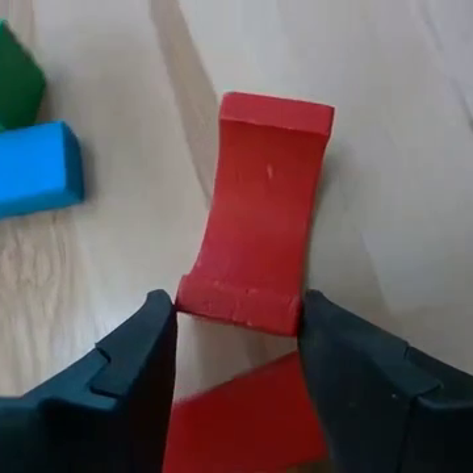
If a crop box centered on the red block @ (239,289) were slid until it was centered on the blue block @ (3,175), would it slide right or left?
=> left
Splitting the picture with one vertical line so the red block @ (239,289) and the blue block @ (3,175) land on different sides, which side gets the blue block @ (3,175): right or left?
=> left
